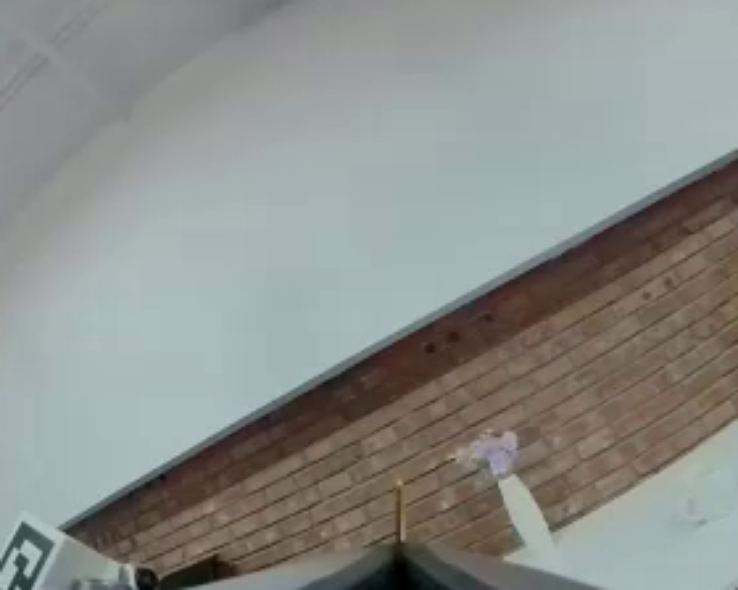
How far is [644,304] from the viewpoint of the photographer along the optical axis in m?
1.048

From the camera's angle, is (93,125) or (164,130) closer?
(164,130)

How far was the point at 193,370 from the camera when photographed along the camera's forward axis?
1.256 m

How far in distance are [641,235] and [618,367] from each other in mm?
440

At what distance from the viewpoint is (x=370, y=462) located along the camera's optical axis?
1.139 m

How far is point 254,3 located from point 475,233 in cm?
163.7

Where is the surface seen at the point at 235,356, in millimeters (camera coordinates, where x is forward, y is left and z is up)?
(1222, 422, -189)

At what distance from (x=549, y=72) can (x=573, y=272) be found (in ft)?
2.316

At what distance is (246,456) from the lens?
4.141 ft

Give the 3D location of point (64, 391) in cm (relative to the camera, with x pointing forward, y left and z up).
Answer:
(143.2, 128.6, -36.3)

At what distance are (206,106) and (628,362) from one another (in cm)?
189.2

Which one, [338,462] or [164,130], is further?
[164,130]

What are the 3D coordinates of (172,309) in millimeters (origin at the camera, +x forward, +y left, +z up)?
(1357, 699, -39)

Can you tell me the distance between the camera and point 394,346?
4.046 ft

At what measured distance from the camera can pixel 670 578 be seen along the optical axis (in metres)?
0.430

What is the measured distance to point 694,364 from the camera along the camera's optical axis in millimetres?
945

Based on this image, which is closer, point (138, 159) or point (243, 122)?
point (243, 122)

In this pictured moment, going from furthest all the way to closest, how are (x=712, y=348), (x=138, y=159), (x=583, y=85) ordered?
(x=138, y=159) > (x=583, y=85) > (x=712, y=348)

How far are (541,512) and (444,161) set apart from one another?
1086mm

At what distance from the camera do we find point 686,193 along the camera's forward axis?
110.9 centimetres

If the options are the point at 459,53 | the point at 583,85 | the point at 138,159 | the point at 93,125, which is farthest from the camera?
the point at 93,125

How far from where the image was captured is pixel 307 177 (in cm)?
135.5

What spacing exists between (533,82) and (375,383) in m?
1.132
